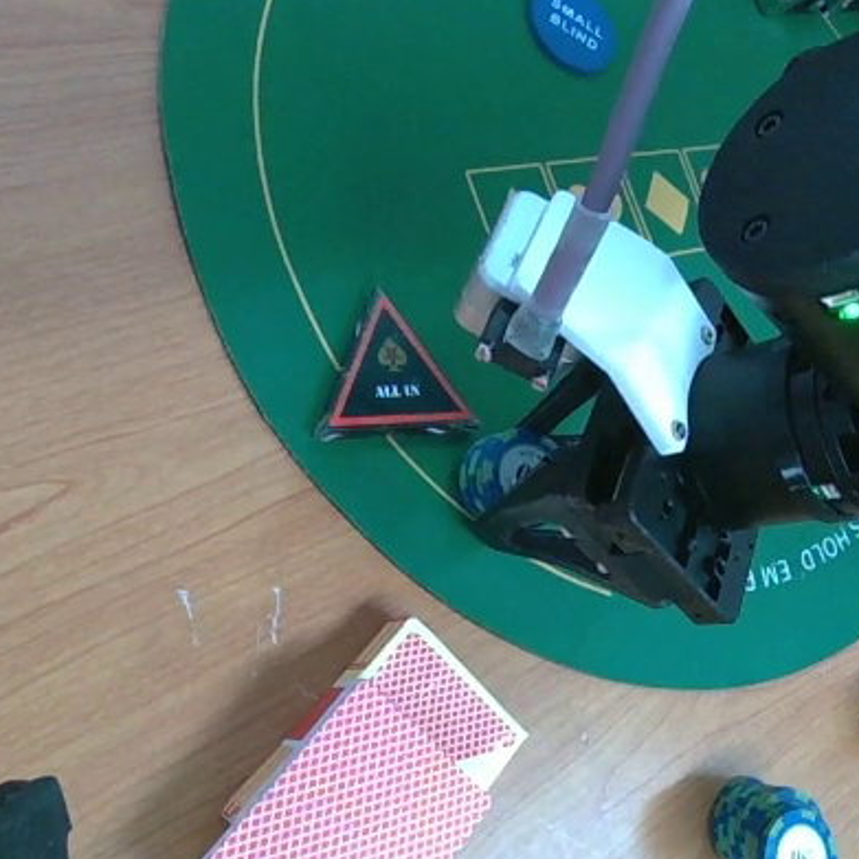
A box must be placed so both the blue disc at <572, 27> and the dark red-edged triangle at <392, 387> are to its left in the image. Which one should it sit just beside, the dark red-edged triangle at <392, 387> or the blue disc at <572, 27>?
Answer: The blue disc
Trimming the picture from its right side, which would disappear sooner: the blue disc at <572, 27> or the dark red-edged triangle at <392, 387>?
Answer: The blue disc
